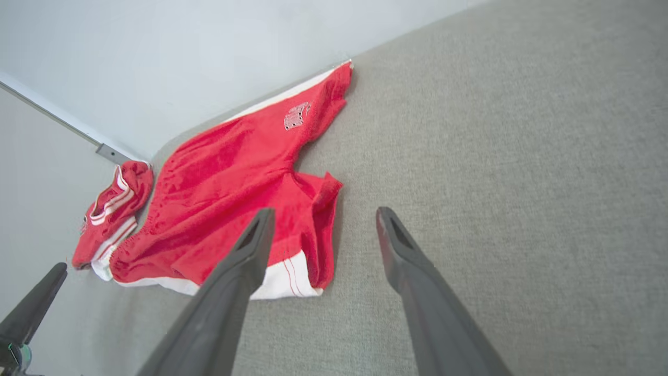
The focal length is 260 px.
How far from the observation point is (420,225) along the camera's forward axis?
0.601ft

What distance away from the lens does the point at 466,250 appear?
0.16 meters

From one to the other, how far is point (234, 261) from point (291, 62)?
57.0 cm

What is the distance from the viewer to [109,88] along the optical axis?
70.8 cm

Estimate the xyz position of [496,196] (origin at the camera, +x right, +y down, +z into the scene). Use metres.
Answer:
(0.109, 0.007, 0.169)

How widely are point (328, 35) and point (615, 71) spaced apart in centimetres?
44.6

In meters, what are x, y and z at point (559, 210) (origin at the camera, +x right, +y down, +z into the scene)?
(0.136, 0.014, 0.148)

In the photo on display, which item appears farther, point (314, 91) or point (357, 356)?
point (314, 91)

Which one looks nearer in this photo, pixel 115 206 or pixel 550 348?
pixel 550 348

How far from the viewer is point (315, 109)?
27.7 cm

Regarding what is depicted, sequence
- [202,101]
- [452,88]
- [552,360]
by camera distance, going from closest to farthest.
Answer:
[552,360], [452,88], [202,101]

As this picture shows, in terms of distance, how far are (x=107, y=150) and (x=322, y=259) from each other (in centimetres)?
108.1

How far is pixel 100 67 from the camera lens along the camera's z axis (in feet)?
2.14

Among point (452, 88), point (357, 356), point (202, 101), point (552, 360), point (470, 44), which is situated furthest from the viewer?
point (202, 101)

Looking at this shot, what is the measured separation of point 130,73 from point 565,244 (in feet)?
2.96

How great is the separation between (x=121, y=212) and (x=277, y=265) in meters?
0.38

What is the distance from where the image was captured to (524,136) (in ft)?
0.59

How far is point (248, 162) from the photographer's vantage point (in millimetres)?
301

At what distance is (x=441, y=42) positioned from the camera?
282 millimetres

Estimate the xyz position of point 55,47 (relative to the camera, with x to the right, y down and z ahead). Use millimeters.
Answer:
(-713, -359, 612)

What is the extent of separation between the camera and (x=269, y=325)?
209mm

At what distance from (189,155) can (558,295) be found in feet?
1.28

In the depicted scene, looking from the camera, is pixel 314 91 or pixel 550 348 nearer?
pixel 550 348
